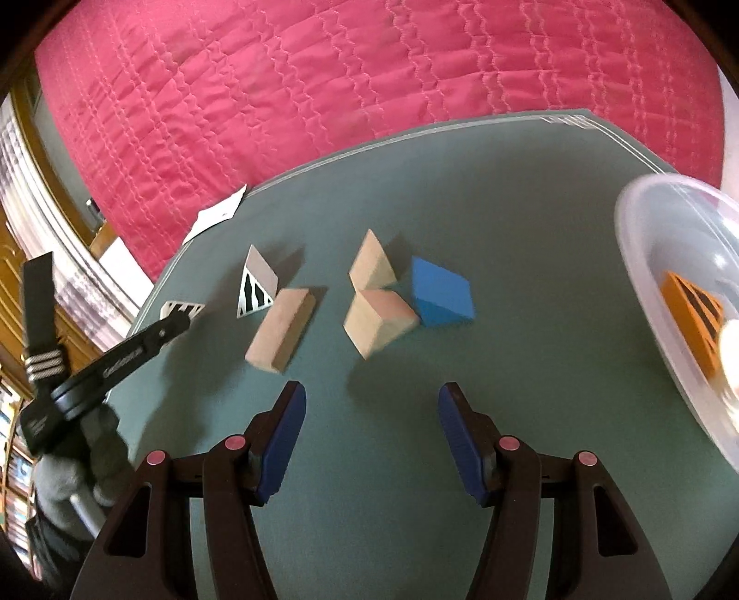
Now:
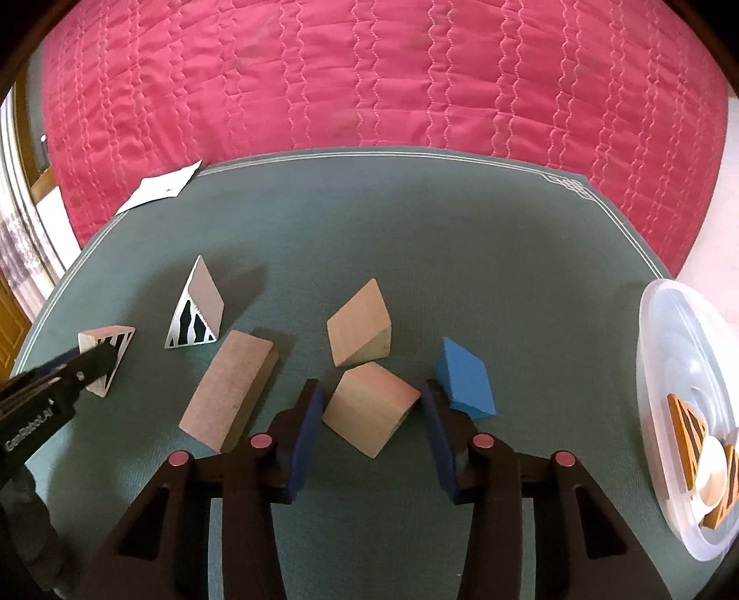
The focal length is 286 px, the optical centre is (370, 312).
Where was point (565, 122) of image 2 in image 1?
[549, 63]
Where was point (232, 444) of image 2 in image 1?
[281, 361]
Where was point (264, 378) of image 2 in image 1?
[304, 314]
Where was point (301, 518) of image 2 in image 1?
[326, 406]
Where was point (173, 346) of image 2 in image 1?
[243, 314]
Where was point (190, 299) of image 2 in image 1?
[248, 272]
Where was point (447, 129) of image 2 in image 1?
[444, 102]
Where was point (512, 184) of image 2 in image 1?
[510, 134]
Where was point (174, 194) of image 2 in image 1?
[230, 216]
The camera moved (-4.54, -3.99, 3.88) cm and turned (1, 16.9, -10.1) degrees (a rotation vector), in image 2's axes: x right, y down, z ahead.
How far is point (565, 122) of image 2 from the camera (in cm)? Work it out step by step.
Same point in image 1: (549, 63)
Lens distortion: too large to triangulate
Estimated depth ~ 28.7 cm
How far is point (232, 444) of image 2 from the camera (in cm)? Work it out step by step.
Same point in image 1: (281, 361)
Lens distortion: too large to triangulate
Estimated depth ~ 10.7 cm
